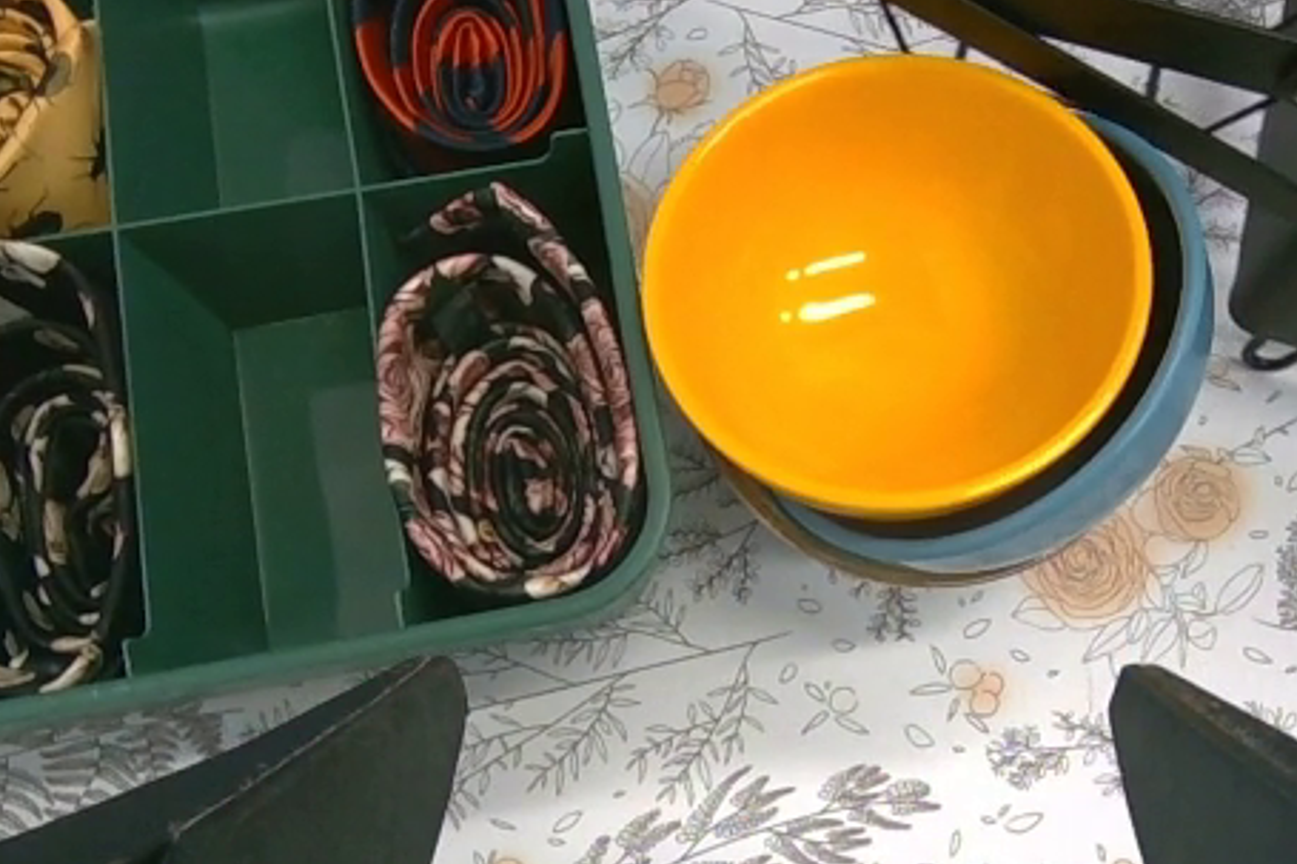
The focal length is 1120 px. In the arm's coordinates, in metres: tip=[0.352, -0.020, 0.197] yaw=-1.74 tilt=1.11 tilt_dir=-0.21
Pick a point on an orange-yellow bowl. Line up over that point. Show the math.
Orange-yellow bowl: pixel (896, 286)
Going straight down, the gripper lands at: (748, 756)
Offset right in the image ≈ 0.032 m
Offset up in the image ≈ 0.109 m
Image right, in the arm's axes = (cos(yaw), sin(yaw)) = (cos(-1.74), sin(-1.74)) = (-0.168, -0.986)
Image up, in the arm's axes = (-sin(yaw), cos(yaw)) = (0.986, -0.168)
Move = offset right × image right + offset up × image up = 0.032 × (-0.168, -0.986) + 0.109 × (0.986, -0.168) = (0.102, -0.050) m
Target = tip + move = (0.352, -0.020) + (0.102, -0.050) = (0.454, -0.070) m
Length of the move = √(0.102² + (-0.050)²) = 0.114 m
Already lined up (within 0.02 m)? 0.114 ≥ 0.02, so no
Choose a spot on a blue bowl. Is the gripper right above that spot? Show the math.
Blue bowl: pixel (1019, 528)
Going straight down, the gripper lands at: (748, 756)
Offset right in the image ≈ 0.053 m
Offset up in the image ≈ 0.042 m
Image right, in the arm's axes = (cos(yaw), sin(yaw)) = (cos(-1.74), sin(-1.74)) = (-0.168, -0.986)
Image up, in the arm's axes = (-sin(yaw), cos(yaw)) = (0.986, -0.168)
Move = offset right × image right + offset up × image up = 0.053 × (-0.168, -0.986) + 0.042 × (0.986, -0.168) = (0.033, -0.059) m
Target = tip + move = (0.352, -0.020) + (0.033, -0.059) = (0.385, -0.079) m
Length of the move = √(0.033² + (-0.059)²) = 0.068 m
Lined up (within 0.02 m)? 0.068 ≥ 0.02, so no
